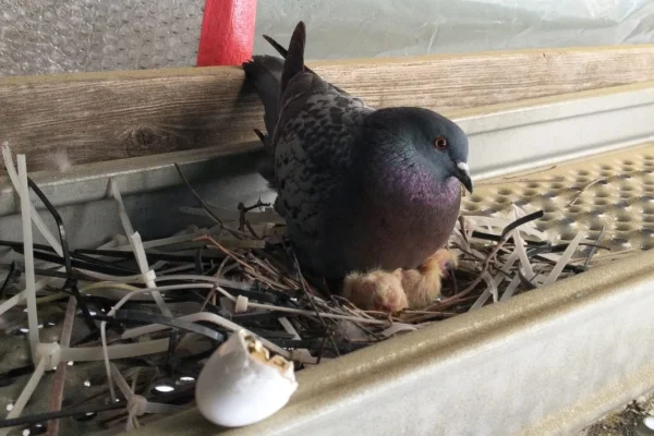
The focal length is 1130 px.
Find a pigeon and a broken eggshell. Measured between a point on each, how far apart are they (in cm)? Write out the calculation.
Pigeon: pixel (358, 177), depth ≈ 55.0 cm
Broken eggshell: pixel (243, 383), depth ≈ 39.1 cm
Offset across the image ≈ 8.9 cm
Depth offset = 55.0 - 39.1 = 15.9 cm
Distance = √(offset across the image² + depth offset²) = √(8.9² + 15.9²) = 18.2 cm
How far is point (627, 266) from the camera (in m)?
0.518
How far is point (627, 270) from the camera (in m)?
0.515
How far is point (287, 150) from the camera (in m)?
0.578
